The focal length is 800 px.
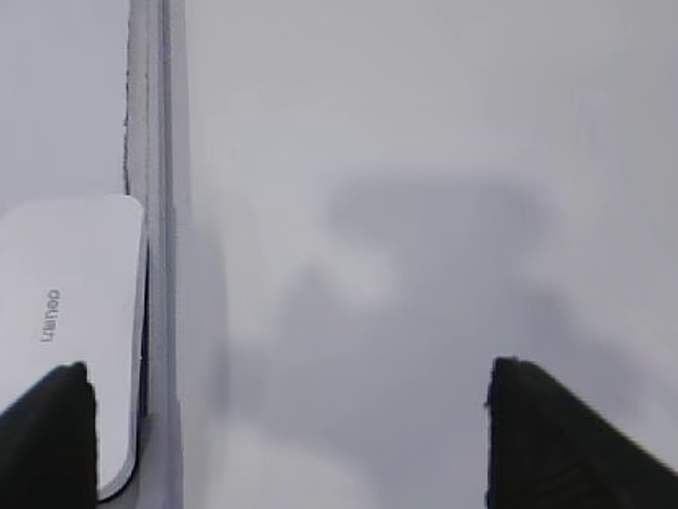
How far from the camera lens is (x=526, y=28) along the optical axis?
1.422 ft

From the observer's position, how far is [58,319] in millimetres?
295

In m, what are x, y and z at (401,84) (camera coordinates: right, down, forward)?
(0.031, -0.086, 0.407)

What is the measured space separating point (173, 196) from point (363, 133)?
0.313 ft

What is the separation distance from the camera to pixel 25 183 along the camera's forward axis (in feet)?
1.187

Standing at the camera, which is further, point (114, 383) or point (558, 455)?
point (114, 383)

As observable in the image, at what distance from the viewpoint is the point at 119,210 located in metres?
0.335

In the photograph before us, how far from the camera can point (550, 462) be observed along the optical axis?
0.097 meters

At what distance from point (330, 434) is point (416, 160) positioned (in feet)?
0.464

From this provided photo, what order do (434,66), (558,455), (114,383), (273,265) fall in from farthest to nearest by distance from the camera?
1. (434,66)
2. (273,265)
3. (114,383)
4. (558,455)

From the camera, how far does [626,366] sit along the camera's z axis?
0.316 meters

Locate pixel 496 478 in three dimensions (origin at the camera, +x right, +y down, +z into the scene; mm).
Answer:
(22, 32, 117)

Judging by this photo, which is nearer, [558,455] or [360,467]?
[558,455]

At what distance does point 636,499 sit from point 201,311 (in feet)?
0.831

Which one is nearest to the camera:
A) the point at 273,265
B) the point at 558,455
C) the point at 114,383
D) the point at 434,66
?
the point at 558,455

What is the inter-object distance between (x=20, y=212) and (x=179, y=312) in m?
0.085

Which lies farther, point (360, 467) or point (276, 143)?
point (276, 143)

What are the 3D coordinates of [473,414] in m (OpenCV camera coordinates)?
(0.050, 0.059, 0.302)

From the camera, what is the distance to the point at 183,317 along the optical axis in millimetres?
319

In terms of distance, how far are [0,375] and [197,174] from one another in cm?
13.0

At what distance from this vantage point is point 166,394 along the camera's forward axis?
0.297 metres

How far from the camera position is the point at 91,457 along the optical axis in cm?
11.4

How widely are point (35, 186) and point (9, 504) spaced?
30.0cm
